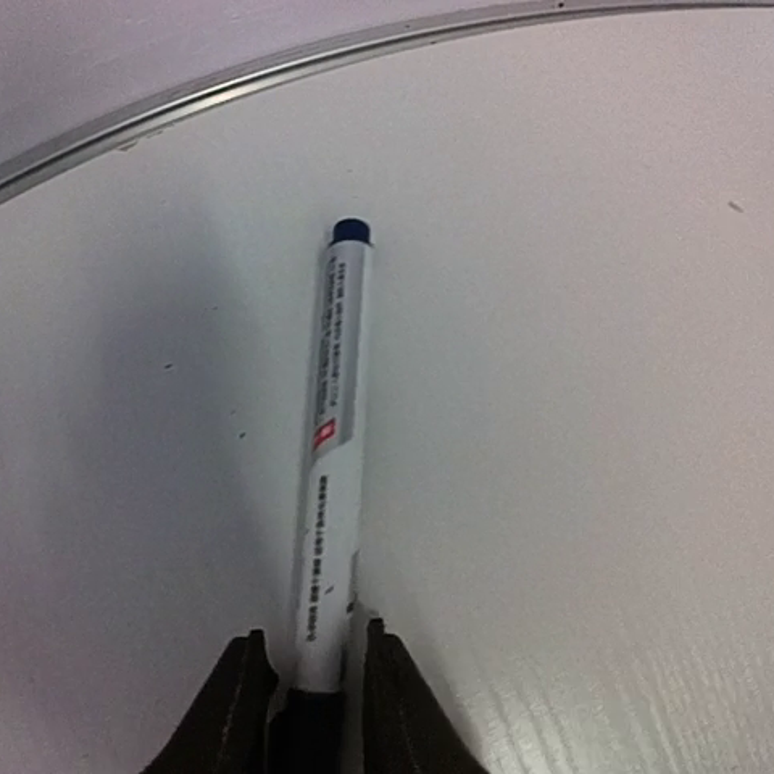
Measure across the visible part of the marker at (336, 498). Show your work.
Real size ≈ 1.0 cm
Edges: (305, 495), (360, 501)
Size in the image = √((360 - 305)² + (501 - 495)²) = 55 px
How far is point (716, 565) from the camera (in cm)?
9.4
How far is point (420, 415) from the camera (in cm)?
11.2
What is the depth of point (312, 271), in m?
0.126
